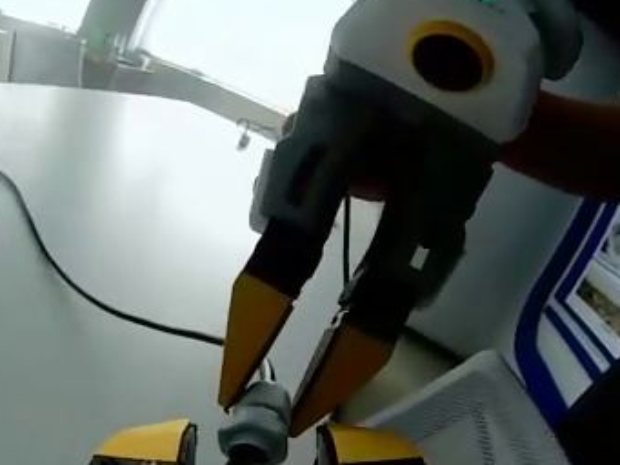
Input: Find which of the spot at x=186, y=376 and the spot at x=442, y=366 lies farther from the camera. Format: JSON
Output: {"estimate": "spot at x=442, y=366"}
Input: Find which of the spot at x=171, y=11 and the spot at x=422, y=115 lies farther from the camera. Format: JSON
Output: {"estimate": "spot at x=171, y=11"}
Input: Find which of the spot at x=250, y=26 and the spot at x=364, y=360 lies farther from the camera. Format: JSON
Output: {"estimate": "spot at x=250, y=26"}
